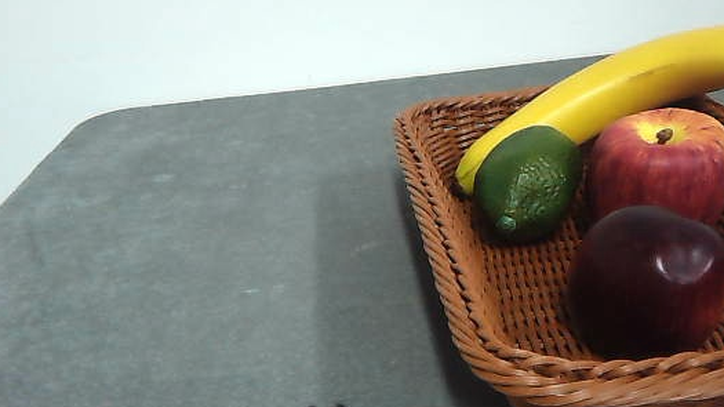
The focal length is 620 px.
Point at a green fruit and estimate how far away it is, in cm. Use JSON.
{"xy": [527, 182], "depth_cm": 33.7}
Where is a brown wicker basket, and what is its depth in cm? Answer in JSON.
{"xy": [582, 400], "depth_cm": 20.1}
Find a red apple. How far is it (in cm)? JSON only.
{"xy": [668, 156], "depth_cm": 30.5}
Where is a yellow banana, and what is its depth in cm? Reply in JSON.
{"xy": [673, 66], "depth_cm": 36.6}
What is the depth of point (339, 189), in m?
0.479
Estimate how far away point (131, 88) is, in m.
0.699
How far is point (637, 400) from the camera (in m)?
0.199
